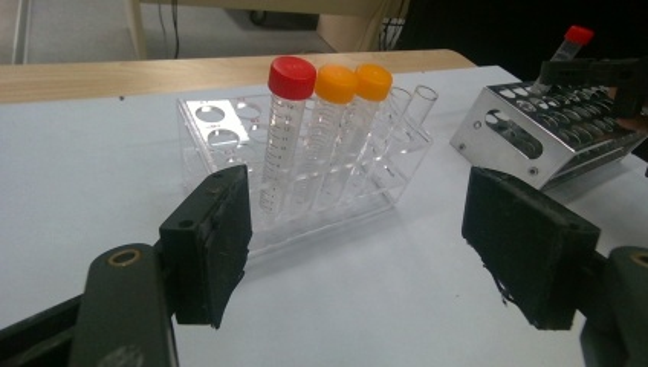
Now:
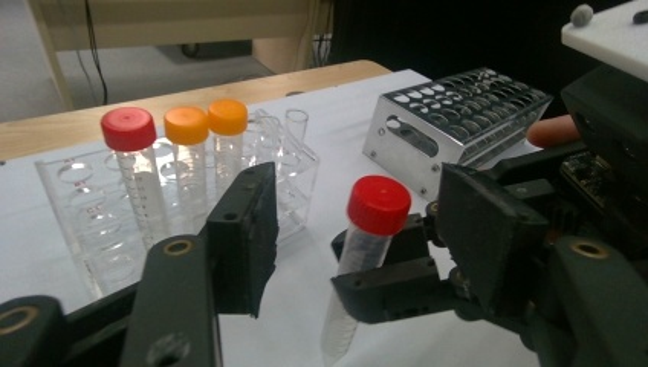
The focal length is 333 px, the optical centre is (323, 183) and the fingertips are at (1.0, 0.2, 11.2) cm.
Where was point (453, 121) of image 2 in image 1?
[562, 125]
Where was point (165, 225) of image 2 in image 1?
[288, 180]
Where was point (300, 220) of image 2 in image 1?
[391, 200]
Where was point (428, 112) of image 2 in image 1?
[536, 112]
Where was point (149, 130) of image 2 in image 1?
[310, 82]
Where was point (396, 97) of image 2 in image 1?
[502, 91]
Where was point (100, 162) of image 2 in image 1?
[230, 109]
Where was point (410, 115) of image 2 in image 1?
[516, 112]
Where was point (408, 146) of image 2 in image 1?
[506, 143]
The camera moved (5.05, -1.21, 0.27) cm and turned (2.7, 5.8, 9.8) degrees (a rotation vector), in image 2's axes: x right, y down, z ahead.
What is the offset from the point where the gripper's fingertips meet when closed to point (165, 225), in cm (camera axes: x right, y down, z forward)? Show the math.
Match in image 1: (288, 180)
Lens distortion: small
Without the rotation = (288, 180) rotated by (-2.7, -5.8, -9.8) degrees = (255, 205)
Shift in x = 255 - 165 = 90 px
Pixels from centre = 255 - 323 = -68 px
Depth = (focal length * move right - pixels from centre * move ahead) / shift = (333 * 5.05 - (-68) * 0.27) / 90 = (1681.65 - (-18.36)) / 90 = 1700.01 / 90 = 18.9 cm
Right of the camera = (x - centre x) * depth / focal length = (165 - 323) * 18.9 / 333 = -9.0 cm
Down from the camera = (y - centre y) * depth / focal length = (225 - 183) * 18.9 / 333 = 2.4 cm
Offset = (right, down, depth) - fingertips = (-9.0, 2.4, 18.9) - (1.0, 0.2, 11.2) = (-10.0, 2.2, 7.7) cm
Would closing now pinch that exact spot? no
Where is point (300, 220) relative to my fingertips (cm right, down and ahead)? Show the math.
Match in image 1: (391, 200)
Lens distortion: small
Without the rotation = (391, 200) rotated by (-2.7, -5.8, -9.8) degrees = (360, 206)
Shift in x = 360 - 300 = 60 px
Pixels from centre = 360 - 323 = 37 px
Depth = (focal length * move right - pixels from centre * move ahead) / shift = (333 * 5.05 - 37 * 0.27) / 60 = (1681.65 - 9.99) / 60 = 1671.66 / 60 = 27.9 cm
Right of the camera = (x - centre x) * depth / focal length = (300 - 323) * 27.9 / 333 = -1.9 cm
Down from the camera = (y - centre y) * depth / focal length = (220 - 183) * 27.9 / 333 = 3.1 cm
Offset = (right, down, depth) - fingertips = (-1.9, 3.1, 27.9) - (1.0, 0.2, 11.2) = (-2.9, 2.9, 16.7) cm
Would closing now pinch that exact spot? no
